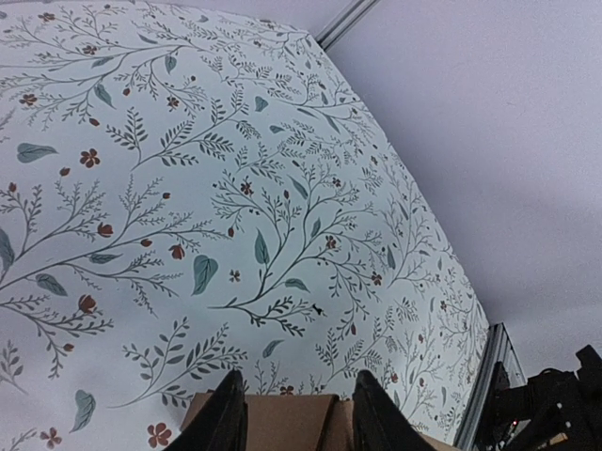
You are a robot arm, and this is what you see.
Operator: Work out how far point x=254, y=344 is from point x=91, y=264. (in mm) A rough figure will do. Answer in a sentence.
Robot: The real-world distance between point x=254, y=344 and point x=91, y=264 is approximately 131 millimetres.
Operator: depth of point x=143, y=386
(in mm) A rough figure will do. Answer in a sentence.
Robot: The distance between the camera and point x=143, y=386 comes out to 167 millimetres.
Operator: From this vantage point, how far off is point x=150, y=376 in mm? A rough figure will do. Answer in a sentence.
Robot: The camera depth at point x=150, y=376 is 172 millimetres.
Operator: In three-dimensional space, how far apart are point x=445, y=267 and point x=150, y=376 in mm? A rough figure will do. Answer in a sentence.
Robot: The real-world distance between point x=445, y=267 and point x=150, y=376 is approximately 473 millimetres.
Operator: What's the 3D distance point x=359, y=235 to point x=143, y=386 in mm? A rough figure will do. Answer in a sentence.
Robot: Going straight from point x=359, y=235 to point x=143, y=386 covers 284 millimetres.
